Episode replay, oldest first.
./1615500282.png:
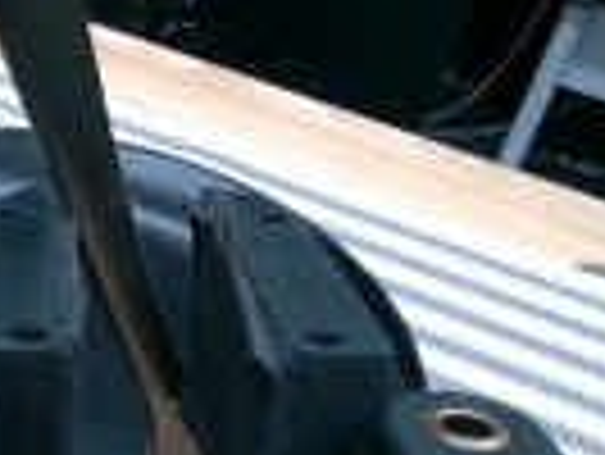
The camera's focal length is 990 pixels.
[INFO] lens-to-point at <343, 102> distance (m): 1.8
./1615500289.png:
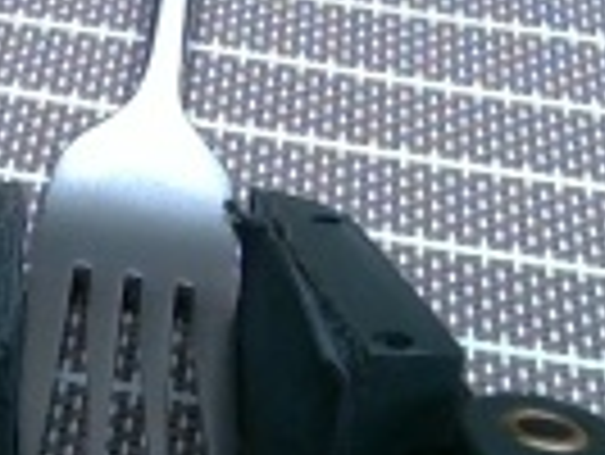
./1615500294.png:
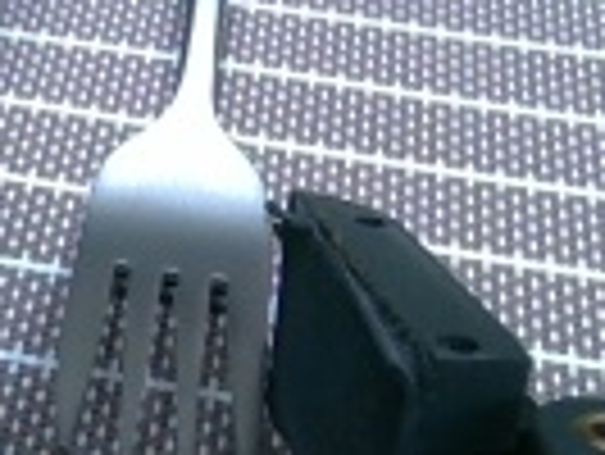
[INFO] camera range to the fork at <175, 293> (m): 0.1
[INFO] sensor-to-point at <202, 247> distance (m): 0.1
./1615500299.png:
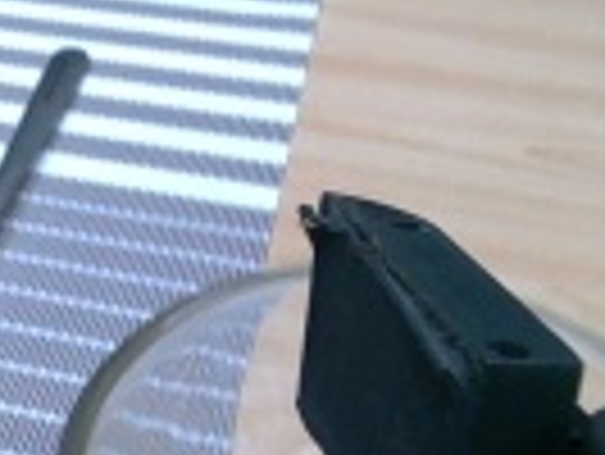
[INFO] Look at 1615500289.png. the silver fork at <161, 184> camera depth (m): 0.1
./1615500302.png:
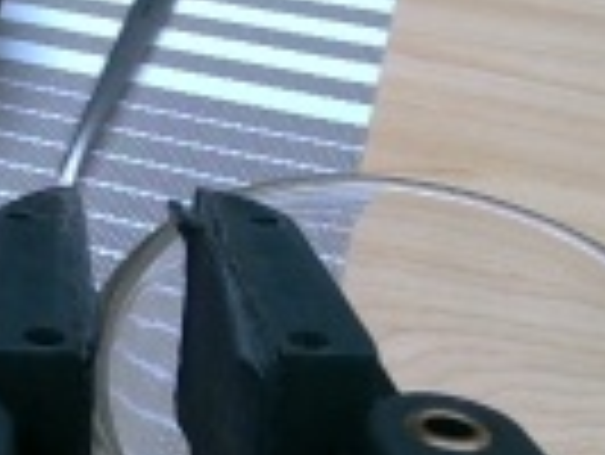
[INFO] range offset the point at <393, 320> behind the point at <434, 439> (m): 0.1
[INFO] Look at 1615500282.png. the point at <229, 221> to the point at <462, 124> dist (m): 1.9
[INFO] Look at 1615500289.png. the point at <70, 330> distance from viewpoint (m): 0.1
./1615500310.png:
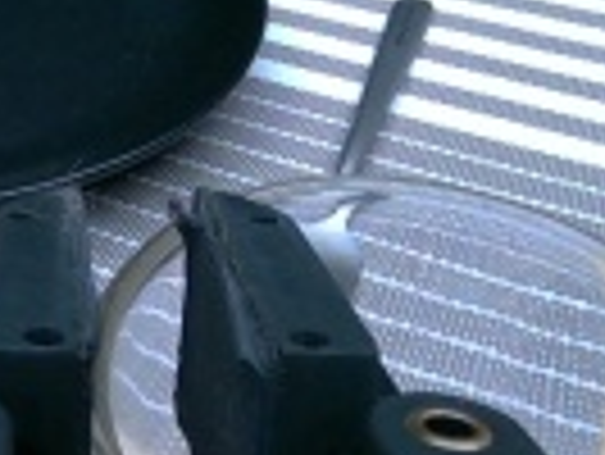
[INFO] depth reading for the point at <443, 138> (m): 0.3
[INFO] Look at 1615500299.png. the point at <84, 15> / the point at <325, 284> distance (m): 0.3
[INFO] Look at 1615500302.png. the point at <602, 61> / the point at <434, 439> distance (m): 0.3
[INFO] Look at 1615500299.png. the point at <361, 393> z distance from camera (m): 0.1
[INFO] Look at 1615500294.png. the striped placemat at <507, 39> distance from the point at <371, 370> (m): 0.1
